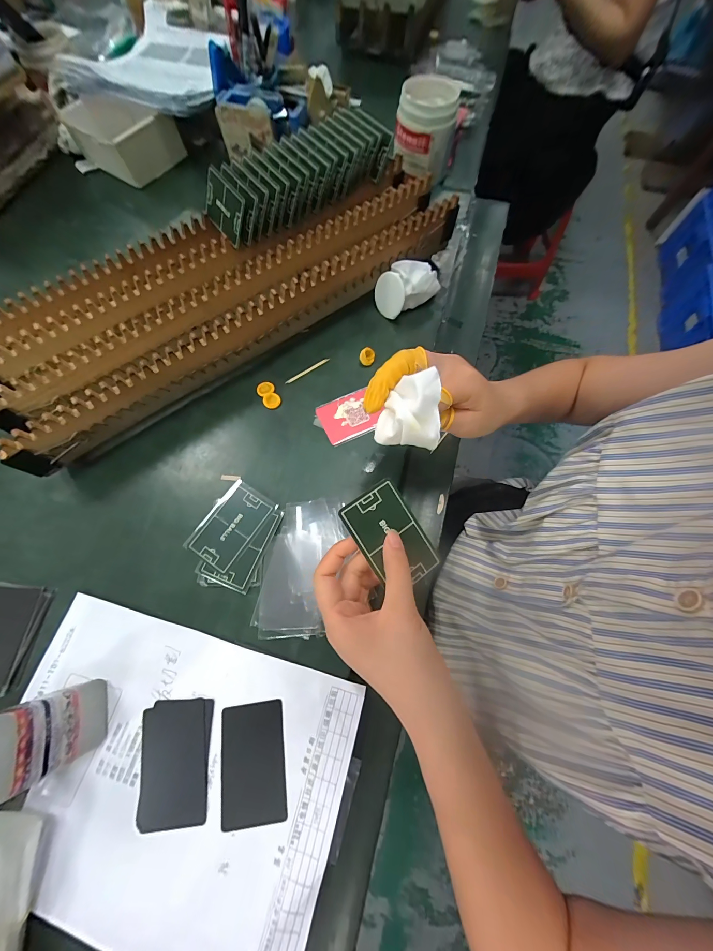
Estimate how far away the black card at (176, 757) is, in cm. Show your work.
Opposite edges: (174, 700), (170, 830)
Physical size ≈ 11.2 cm
Size in pixels = √((174 − 170)² + (830 − 700)²) = 130 px
Focal length ≈ 310 px
Distance from the camera = focal length × physical size / size in pixels = 310 × 11.2 / 130 = 26.7 cm
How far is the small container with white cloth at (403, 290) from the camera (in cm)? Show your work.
Opposite edges: (375, 303), (436, 270)
Physical size ≈ 9.4 cm
Size in pixels = √((436 − 375)² + (303 − 270)²) = 69 px
Distance from the camera = focal length × physical size / size in pixels = 310 × 9.4 / 69 = 42.2 cm
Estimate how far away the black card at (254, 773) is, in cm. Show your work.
Opposite edges: (254, 703), (254, 827)
Physical size ≈ 10.6 cm
Size in pixels = 827 − 703 = 124 px
Distance from the camera = focal length × physical size / size in pixels = 310 × 10.6 / 124 = 26.5 cm
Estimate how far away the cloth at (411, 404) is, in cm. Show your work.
Opposite edges: (432, 366), (432, 451)
Physical size ≈ 6.0 cm
Size in pixels = 451 − 366 = 85 px
Distance from the camera = focal length × physical size / size in pixels = 310 × 6.0 / 85 = 21.9 cm
